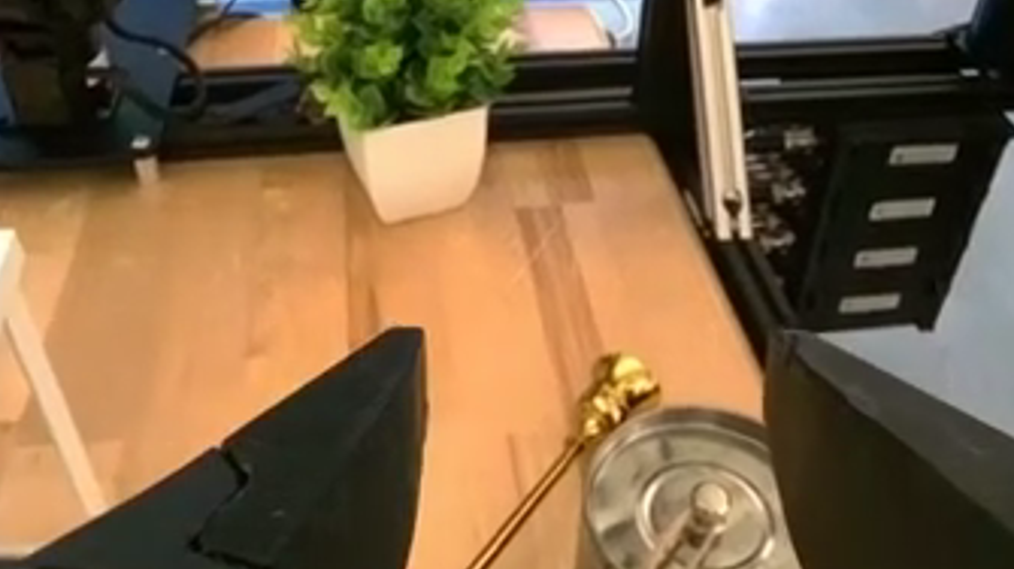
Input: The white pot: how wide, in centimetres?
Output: 6.6
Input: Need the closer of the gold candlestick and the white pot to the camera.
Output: gold candlestick
